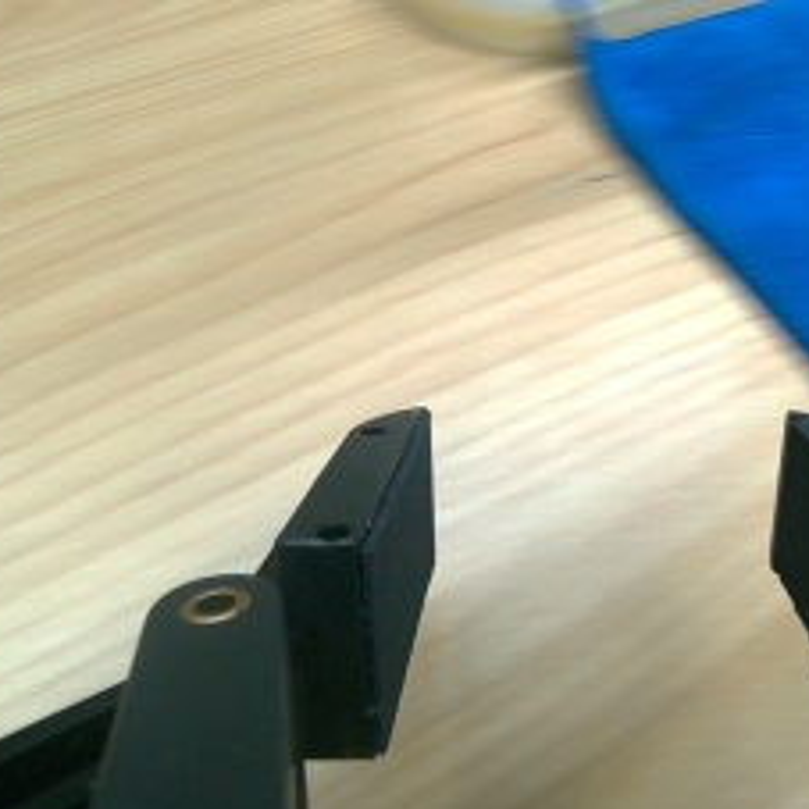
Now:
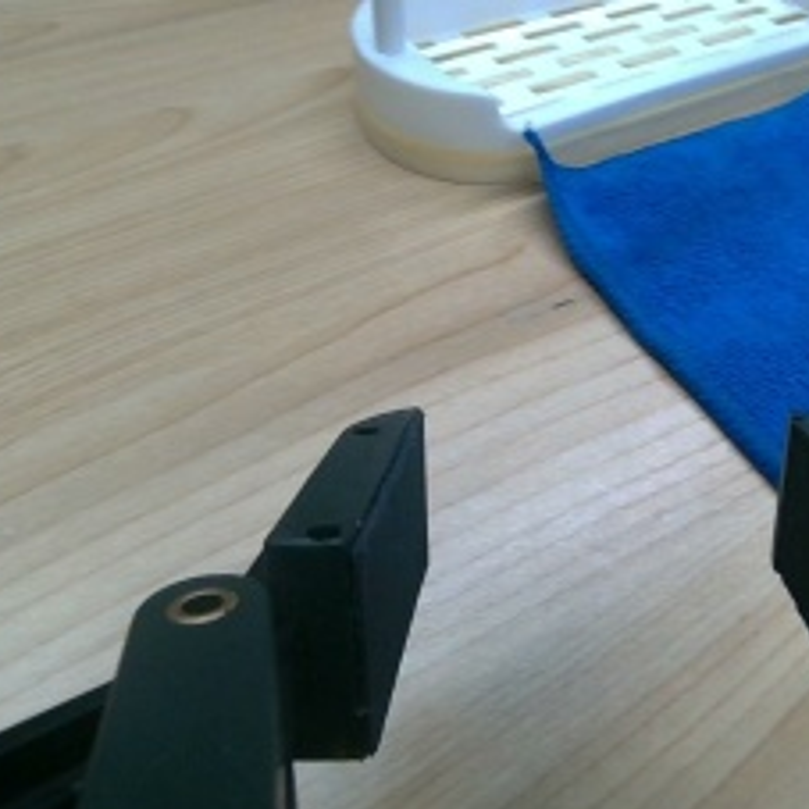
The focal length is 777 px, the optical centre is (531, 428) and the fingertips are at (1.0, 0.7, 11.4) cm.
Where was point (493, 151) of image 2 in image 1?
[526, 19]
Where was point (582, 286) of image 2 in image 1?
[621, 161]
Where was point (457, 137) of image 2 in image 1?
[490, 4]
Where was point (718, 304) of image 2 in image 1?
[762, 181]
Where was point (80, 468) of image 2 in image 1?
[115, 322]
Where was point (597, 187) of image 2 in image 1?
[638, 61]
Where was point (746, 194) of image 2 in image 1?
[794, 72]
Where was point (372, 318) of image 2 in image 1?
[405, 186]
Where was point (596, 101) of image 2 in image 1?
out of view
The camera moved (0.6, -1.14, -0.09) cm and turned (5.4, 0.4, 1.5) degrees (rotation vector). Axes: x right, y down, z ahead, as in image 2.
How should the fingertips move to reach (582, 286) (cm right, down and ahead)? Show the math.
Same point in image 1: (621, 161)
Lens distortion: small
With the camera's turn undone = (621, 161) rotated by (-5.4, -0.4, -1.5) degrees = (607, 239)
Shift in y = 239 − 286 = -47 px
Pixels from centre = 239 − 428 = -189 px
Depth = (focal length × move down − pixels from centre × move ahead) ÷ shift = (777 × (-1.14) − (-189) × (-0.09)) ÷ (-47) = (-885.78 − 17.01) ÷ (-47) = -902.79 ÷ (-47) = 19.2 cm
Right of the camera = (x − centre x) × depth ÷ focal length = (582 − 531) × 19.2 ÷ 777 = 1.3 cm
Down from the camera = (y − centre y) × depth ÷ focal length = (286 − 428) × 19.2 ÷ 777 = -3.5 cm
Offset = (right, down, depth) − fingertips = (1.3, -3.5, 19.2) − (1.0, 0.7, 11.4) = (0.3, -4.2, 7.8) cm
Between the fingers? no
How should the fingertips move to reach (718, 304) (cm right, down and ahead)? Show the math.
Same point in image 1: (762, 181)
Lens distortion: small
With the camera's turn undone = (762, 181) rotated by (-5.4, -0.4, -1.5) degrees = (745, 254)
Shift in y = 254 − 304 = -50 px
Pixels from centre = 254 − 428 = -174 px
Depth = (focal length × move down − pixels from centre × move ahead) ÷ shift = (777 × (-1.14) − (-174) × (-0.09)) ÷ (-50) = (-885.78 − 15.66) ÷ (-50) = -901.44 ÷ (-50) = 18.0 cm
Right of the camera = (x − centre x) × depth ÷ focal length = (718 − 531) × 18.0 ÷ 777 = 4.3 cm
Down from the camera = (y − centre y) × depth ÷ focal length = (304 − 428) × 18.0 ÷ 777 = -2.9 cm
Offset = (right, down, depth) − fingertips = (4.3, -2.9, 18.0) − (1.0, 0.7, 11.4) = (3.3, -3.6, 6.6) cm
Between the fingers? no
